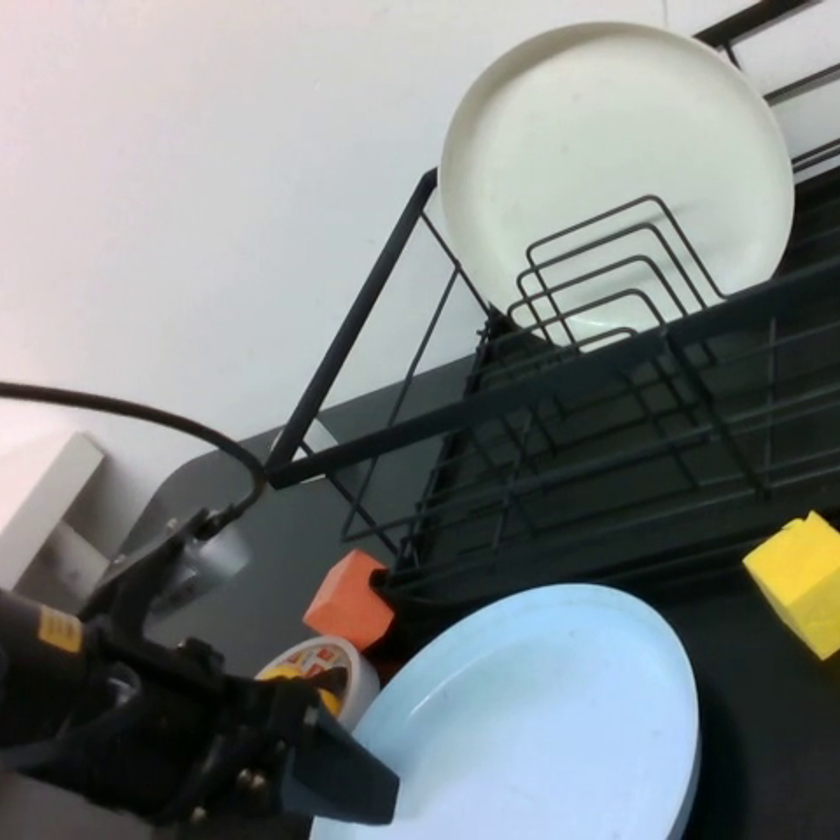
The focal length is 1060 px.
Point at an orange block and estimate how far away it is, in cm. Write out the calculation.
Location: (345, 611)
Endpoints: (338, 636), (379, 563)
Size in pixels = sqrt((379 - 338)**2 + (636 - 563)**2) = 84 px
Physical size ~ 4.5 cm
Distance from the camera = focal length * physical size / size in pixels = 1060 * 4.5 / 84 = 56.8 cm
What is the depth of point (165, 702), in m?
0.408
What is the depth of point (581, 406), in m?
0.637
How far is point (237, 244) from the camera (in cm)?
81.0
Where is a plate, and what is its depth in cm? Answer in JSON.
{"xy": [543, 718], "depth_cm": 48.0}
